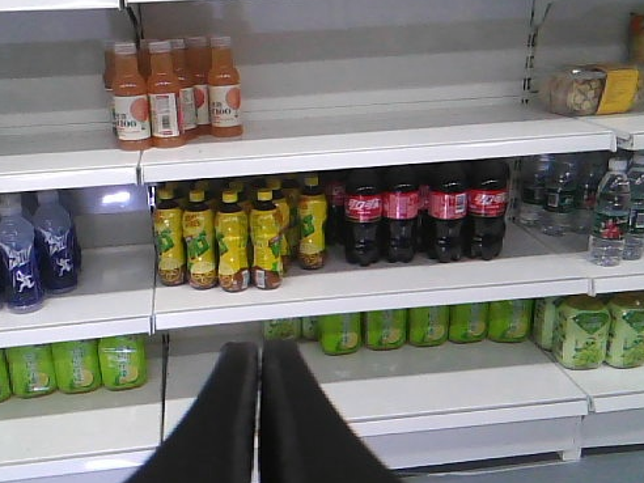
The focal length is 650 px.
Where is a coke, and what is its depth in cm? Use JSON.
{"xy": [361, 182], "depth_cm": 136.4}
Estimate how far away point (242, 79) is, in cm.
146.3
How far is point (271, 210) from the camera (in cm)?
127.7
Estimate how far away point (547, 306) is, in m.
1.480
